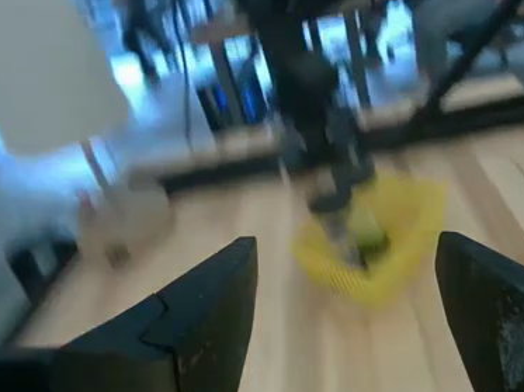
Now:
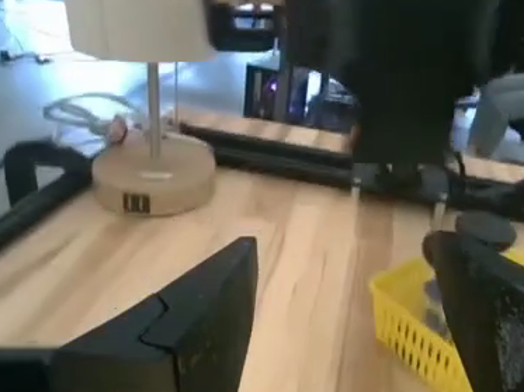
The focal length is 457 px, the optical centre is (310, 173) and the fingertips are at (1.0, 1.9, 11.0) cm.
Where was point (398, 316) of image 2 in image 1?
[324, 265]
